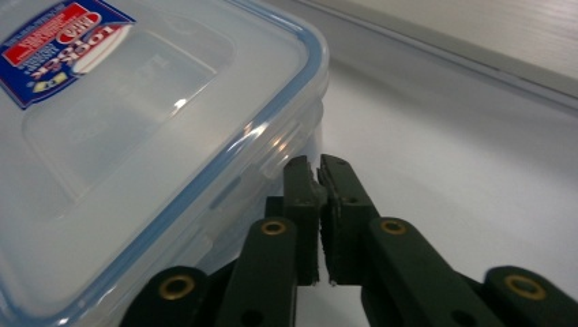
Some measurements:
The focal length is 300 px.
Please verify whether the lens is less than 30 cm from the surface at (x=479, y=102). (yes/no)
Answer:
Yes
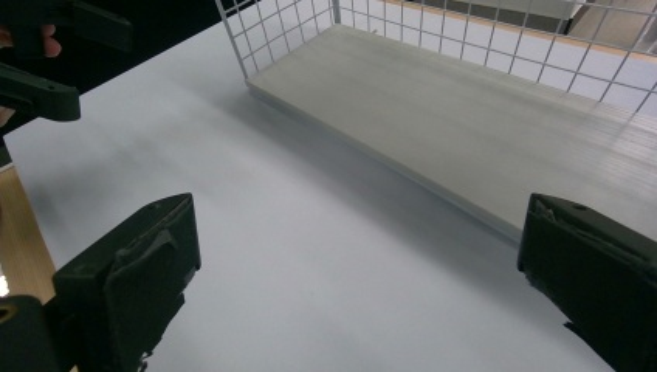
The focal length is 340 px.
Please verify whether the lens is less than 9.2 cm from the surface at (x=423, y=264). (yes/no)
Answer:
No
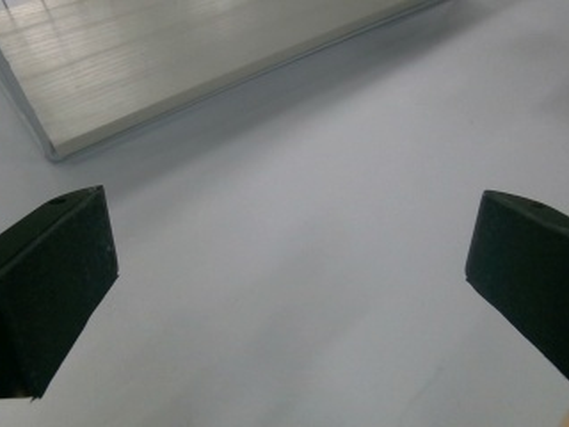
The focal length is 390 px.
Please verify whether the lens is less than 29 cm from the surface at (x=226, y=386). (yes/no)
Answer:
Yes
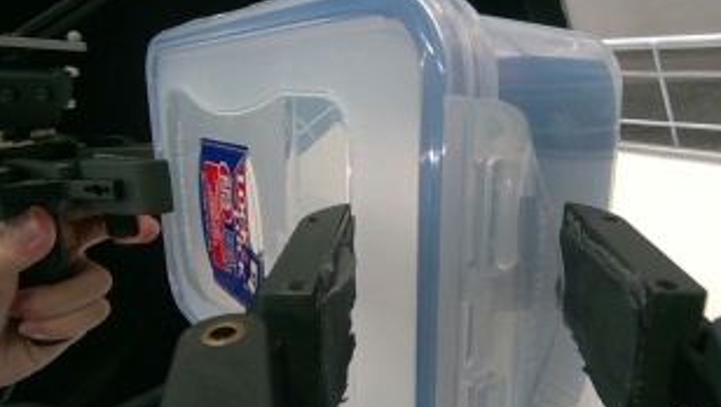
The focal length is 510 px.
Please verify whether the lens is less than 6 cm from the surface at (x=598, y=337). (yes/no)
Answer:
No
